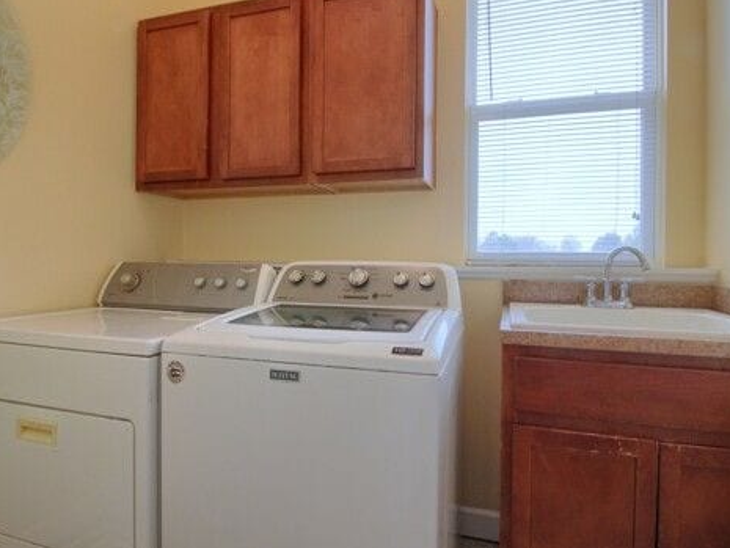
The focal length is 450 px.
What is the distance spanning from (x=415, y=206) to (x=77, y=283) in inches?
55.0

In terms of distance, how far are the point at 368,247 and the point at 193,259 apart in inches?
37.3

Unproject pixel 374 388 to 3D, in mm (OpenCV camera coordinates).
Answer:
(21, 254, 1001)

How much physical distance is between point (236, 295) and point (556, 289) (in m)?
1.23

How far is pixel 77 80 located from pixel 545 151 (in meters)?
1.89

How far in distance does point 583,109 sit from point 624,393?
1.19 metres

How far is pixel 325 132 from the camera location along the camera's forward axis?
1.71 m

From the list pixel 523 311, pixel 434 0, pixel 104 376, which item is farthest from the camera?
pixel 434 0

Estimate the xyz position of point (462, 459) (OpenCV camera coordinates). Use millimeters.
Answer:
(393, 748, 1829)

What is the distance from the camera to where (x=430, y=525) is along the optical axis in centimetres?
98

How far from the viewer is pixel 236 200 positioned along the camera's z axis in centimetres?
223

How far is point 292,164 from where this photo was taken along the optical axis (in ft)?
5.76

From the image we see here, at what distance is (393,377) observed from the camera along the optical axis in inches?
39.0

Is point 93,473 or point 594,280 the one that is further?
point 594,280

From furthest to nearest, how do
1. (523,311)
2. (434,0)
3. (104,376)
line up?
1. (434,0)
2. (523,311)
3. (104,376)

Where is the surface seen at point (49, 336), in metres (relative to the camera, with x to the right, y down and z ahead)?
(-0.86, 0.17, 1.24)

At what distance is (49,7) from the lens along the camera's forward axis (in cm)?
164

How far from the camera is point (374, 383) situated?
1.00 meters

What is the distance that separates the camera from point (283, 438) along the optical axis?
1.06 meters

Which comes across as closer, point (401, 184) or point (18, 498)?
point (18, 498)

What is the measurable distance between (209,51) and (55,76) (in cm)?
57

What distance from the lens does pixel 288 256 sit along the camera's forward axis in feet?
7.01
